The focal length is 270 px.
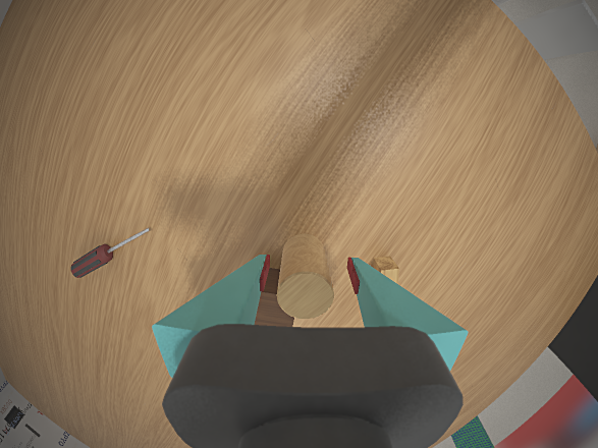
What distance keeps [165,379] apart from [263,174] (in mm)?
309

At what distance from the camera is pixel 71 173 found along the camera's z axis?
214mm

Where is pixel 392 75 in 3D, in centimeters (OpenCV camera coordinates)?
(7.7, -12.3, 19.1)

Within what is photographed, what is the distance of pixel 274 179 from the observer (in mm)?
219

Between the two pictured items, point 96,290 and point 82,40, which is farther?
point 96,290

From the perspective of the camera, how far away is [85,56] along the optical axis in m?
0.177

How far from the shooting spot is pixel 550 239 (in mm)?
235

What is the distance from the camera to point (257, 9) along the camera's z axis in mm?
174

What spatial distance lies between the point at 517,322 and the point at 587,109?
206.2 cm

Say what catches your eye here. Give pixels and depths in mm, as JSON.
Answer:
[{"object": "block", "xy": [387, 268], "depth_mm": 217}, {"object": "cylinder", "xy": [305, 278], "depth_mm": 166}, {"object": "screwdriver", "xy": [98, 257], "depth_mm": 221}]

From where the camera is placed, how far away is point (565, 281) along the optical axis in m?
0.256

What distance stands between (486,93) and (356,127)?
0.139 m

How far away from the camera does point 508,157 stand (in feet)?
0.682

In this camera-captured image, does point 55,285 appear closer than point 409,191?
No

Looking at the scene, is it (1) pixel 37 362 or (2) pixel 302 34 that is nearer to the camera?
(2) pixel 302 34

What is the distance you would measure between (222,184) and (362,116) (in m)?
0.128

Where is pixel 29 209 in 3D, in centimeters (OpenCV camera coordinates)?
(-35.2, -2.0, 22.5)

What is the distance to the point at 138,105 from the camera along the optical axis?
197mm
